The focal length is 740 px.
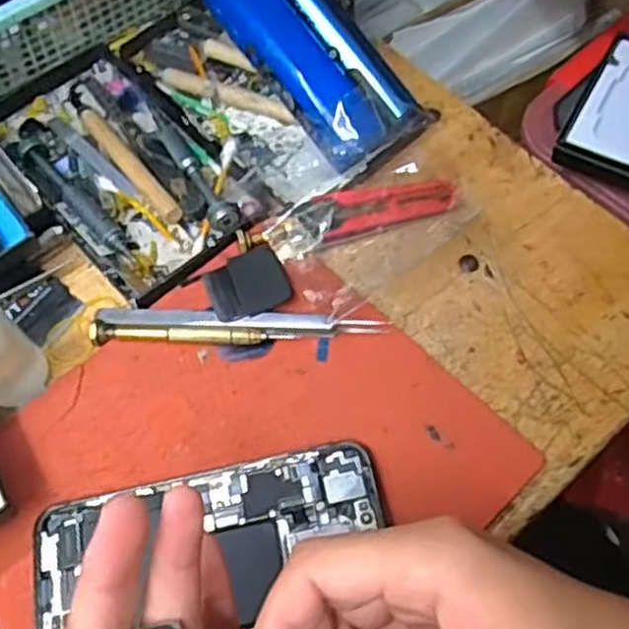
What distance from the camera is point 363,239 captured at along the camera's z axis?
0.423 metres

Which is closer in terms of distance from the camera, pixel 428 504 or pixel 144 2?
pixel 428 504

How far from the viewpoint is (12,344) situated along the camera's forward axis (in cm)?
36.3

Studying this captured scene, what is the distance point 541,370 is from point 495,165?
0.133m

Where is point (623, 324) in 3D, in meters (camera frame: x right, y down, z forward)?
(0.164, 0.005, 0.392)

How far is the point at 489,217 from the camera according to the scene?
0.426 metres

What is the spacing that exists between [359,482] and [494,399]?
0.085 metres

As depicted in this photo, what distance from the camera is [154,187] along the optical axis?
1.419 feet

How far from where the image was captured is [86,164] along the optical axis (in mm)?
447

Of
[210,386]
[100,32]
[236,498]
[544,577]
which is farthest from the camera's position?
[100,32]

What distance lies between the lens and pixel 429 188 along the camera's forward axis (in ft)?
1.368

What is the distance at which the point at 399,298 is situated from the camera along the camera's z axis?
40.7 centimetres

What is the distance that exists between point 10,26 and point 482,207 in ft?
0.961

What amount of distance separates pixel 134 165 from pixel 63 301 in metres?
0.090

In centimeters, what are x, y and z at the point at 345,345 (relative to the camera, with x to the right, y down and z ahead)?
(1.6, 1.6, 38.9)

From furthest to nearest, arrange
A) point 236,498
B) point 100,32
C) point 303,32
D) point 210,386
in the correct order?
point 100,32
point 303,32
point 210,386
point 236,498

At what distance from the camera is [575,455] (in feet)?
1.189

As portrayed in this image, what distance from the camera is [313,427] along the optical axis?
0.372 m

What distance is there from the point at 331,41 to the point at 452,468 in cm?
25.0

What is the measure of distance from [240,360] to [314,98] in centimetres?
15.4

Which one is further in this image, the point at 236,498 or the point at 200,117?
the point at 200,117

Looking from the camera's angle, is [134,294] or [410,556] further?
[134,294]

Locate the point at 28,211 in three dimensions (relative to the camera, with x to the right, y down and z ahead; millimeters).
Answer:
(-159, -57, 419)
